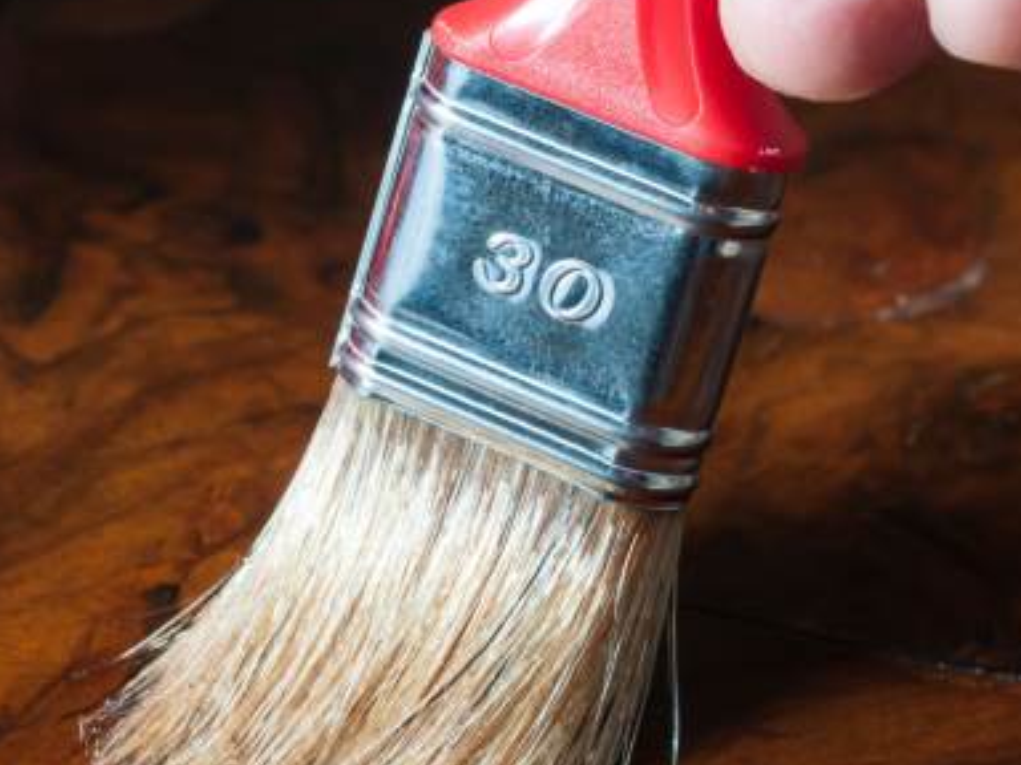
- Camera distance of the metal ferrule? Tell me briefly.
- Somewhere near 36.7cm.
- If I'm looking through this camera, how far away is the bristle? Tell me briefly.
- I'd say 37.7cm.
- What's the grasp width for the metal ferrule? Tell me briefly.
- Roughly 3.3cm.
